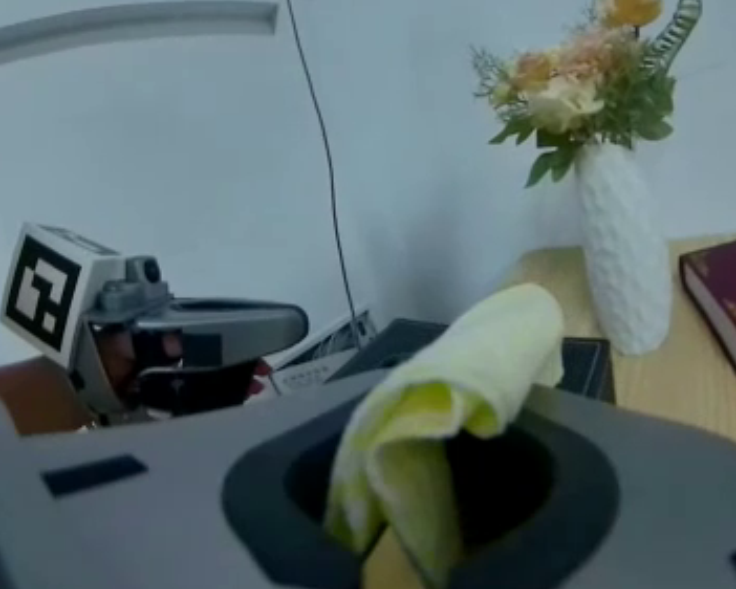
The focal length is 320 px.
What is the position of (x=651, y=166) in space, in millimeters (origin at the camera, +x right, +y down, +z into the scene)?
(387, -157, 301)

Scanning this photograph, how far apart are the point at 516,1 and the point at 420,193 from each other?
43.6 centimetres

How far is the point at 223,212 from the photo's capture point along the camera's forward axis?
0.62 m

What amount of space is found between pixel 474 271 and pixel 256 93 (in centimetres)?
64.4

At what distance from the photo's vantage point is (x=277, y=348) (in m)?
0.20

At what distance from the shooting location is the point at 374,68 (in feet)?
1.93

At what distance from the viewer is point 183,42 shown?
509 mm

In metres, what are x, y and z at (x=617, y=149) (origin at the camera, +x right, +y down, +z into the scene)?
(0.178, -0.097, 0.165)

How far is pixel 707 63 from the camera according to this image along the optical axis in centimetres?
17.5

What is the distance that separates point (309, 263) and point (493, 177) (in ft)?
1.49

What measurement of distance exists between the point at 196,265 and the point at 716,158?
870mm

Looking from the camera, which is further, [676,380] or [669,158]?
[669,158]

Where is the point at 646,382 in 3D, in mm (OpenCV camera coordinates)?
(233, 92, 215)

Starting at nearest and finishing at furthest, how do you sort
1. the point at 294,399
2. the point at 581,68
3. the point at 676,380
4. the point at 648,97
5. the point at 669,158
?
the point at 294,399 < the point at 648,97 < the point at 581,68 < the point at 676,380 < the point at 669,158

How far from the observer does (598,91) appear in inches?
5.58

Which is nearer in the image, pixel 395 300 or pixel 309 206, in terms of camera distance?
pixel 309 206

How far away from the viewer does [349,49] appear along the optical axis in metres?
0.61

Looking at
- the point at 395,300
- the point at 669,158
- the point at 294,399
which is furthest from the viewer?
the point at 395,300

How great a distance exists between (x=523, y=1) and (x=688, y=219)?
0.42 metres

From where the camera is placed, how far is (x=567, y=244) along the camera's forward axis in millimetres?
466

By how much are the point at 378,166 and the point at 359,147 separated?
0.08 meters

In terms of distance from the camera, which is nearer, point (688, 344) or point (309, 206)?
point (688, 344)

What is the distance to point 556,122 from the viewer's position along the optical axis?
0.18 metres
